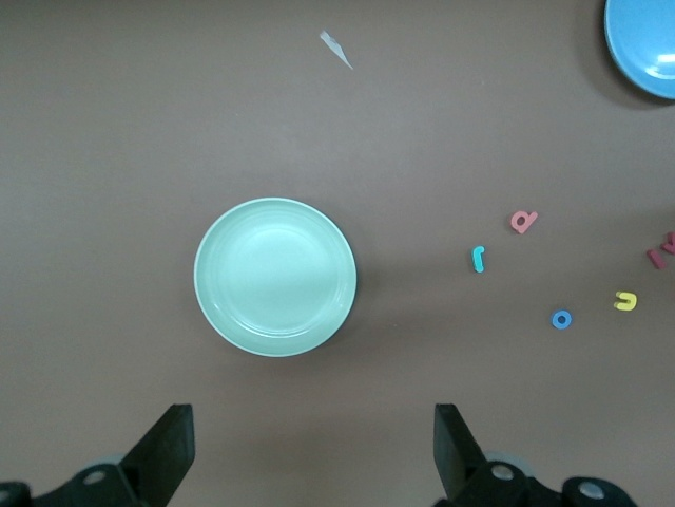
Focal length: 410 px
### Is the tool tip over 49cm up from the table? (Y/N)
N

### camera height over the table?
51.8cm

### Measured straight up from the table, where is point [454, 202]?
0.0cm

